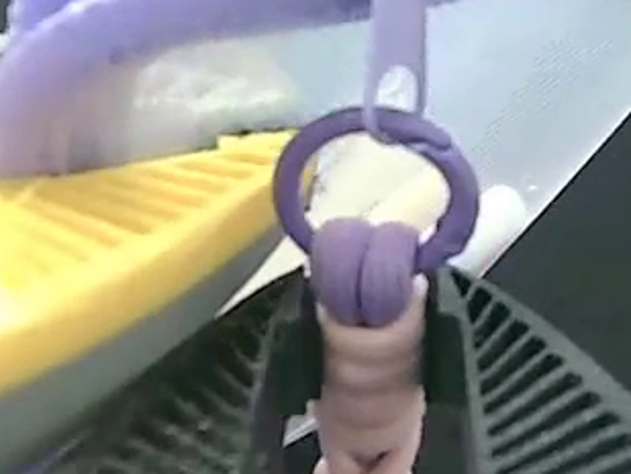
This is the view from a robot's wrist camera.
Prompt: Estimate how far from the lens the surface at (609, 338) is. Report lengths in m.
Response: roughly 0.318 m

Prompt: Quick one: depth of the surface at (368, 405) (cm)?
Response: roughly 13.1 cm

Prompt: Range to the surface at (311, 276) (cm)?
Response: roughly 12.6 cm

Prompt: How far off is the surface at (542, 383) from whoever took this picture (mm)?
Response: roughly 105 mm

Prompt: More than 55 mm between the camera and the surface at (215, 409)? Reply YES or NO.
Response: YES

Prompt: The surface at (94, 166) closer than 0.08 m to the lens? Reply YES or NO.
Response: NO

